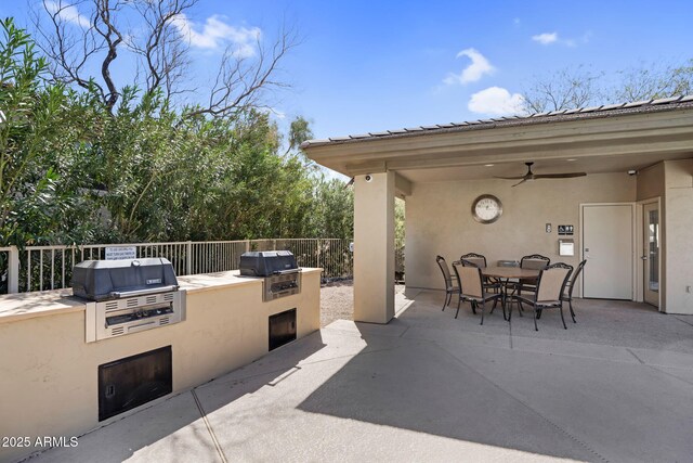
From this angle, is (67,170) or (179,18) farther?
(179,18)

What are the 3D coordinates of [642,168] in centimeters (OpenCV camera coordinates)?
(591, -125, 689)

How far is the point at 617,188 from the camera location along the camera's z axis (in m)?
7.37

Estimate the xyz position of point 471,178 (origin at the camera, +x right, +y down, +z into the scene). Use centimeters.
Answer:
(294, -125, 812)

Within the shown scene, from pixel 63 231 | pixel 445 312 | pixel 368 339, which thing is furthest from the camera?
pixel 445 312

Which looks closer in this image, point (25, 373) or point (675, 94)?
point (25, 373)

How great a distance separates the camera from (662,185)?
6.16m

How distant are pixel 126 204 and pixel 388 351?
3814 mm

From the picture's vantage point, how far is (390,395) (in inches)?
120

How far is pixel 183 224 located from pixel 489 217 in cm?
662

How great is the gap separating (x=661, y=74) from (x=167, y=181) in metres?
17.1

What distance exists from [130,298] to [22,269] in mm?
1610

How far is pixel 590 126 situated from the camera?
4.13 m

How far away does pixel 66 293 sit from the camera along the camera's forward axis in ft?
9.27

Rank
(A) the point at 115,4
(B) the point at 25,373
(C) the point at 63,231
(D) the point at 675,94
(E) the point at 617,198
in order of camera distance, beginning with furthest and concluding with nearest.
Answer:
(D) the point at 675,94 > (A) the point at 115,4 > (E) the point at 617,198 > (C) the point at 63,231 > (B) the point at 25,373

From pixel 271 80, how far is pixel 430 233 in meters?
7.92

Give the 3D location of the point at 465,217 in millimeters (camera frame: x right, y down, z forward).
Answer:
(2909, -345, 8477)

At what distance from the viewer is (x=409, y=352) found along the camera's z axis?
4.17m

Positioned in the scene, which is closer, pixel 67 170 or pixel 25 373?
pixel 25 373

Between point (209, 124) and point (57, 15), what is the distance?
8.28 metres

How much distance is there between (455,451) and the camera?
227 centimetres

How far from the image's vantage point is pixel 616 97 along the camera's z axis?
45.8ft

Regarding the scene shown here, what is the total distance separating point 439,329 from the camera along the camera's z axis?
5188 mm
